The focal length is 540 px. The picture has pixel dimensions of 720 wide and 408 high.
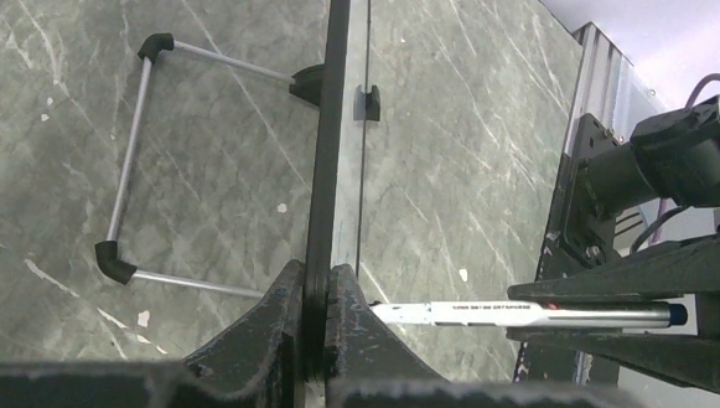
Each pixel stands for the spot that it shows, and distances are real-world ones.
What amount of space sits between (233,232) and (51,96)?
0.126 m

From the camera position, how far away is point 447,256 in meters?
0.420

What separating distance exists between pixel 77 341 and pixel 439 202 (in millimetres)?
280

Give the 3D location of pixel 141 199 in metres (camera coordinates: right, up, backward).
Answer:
(-0.123, 0.003, -0.299)

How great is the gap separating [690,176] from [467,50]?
0.764ft

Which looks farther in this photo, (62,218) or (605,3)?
(605,3)

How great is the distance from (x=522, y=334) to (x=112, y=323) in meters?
0.198

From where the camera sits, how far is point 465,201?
1.495 feet

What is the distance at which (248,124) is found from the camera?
358mm

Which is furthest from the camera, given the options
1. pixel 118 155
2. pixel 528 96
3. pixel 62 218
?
pixel 528 96

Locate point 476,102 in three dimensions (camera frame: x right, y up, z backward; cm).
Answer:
(11.1, 9.7, -51.8)

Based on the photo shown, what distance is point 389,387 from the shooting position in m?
0.034

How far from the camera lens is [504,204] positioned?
1.595ft

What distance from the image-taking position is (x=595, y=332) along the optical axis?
7.97 inches

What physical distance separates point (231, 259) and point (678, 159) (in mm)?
377

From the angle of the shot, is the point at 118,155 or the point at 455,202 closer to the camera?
the point at 118,155

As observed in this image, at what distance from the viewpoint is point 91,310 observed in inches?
10.36

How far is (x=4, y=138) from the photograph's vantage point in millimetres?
269

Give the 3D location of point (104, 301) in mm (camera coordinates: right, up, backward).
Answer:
(-131, -50, -268)

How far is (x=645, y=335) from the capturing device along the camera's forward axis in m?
0.187

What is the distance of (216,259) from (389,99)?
0.694 feet

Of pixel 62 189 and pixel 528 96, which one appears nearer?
pixel 62 189

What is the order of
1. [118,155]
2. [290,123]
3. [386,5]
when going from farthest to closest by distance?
1. [386,5]
2. [290,123]
3. [118,155]
